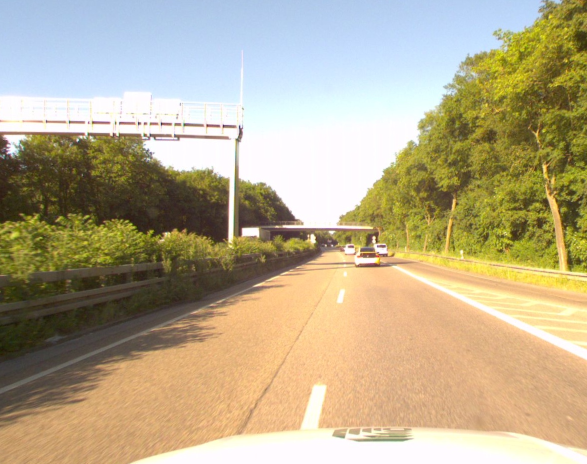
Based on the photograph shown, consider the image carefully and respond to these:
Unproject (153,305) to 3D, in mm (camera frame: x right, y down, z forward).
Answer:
(-3381, 1841, 12820)

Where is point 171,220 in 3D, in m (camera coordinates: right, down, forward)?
(-17.76, -1.62, 77.85)

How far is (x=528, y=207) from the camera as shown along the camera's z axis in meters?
26.7

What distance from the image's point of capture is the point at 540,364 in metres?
5.62

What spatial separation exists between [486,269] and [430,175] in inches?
903

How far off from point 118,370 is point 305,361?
2.38 metres

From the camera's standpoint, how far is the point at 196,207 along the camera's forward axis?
7870 cm

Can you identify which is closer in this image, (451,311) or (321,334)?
(321,334)

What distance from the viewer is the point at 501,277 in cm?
2292

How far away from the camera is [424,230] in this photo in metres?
59.8

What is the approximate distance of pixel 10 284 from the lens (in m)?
8.38

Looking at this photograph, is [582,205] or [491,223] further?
[491,223]

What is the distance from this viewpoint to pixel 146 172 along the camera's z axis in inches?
2789

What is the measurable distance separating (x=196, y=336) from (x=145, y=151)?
62.0 meters

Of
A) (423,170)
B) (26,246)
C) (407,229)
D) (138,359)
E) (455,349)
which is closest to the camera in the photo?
(455,349)

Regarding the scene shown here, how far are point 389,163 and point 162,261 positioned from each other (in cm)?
6162

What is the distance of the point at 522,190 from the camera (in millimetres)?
25442

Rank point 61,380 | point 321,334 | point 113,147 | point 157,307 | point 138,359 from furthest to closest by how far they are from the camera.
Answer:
point 113,147
point 157,307
point 321,334
point 138,359
point 61,380

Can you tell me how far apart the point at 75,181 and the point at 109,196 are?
43.5ft

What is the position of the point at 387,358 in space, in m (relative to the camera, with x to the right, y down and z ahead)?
(1.30, 1.69, 6.39)

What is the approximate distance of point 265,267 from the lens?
96.1 feet

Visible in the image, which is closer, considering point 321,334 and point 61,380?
point 61,380

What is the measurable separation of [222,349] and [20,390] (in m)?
2.53
